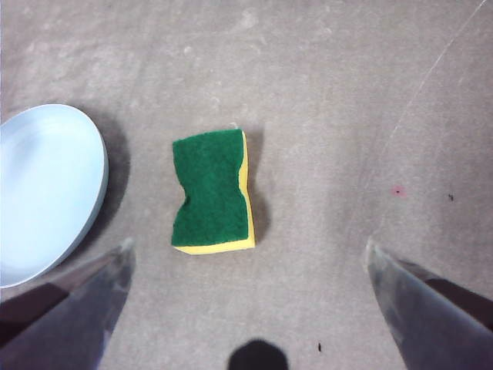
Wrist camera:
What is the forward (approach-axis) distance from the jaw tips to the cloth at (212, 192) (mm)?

149

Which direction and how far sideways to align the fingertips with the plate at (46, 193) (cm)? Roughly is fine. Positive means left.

+22

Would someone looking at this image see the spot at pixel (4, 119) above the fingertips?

yes

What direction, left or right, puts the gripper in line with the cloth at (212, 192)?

left

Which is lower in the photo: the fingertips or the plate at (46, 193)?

the fingertips

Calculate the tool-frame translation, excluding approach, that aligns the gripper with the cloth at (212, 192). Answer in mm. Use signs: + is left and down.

(+33, +37)

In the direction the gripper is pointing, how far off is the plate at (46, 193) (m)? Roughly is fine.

0.23

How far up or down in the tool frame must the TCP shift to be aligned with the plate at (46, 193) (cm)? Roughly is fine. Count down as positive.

+7

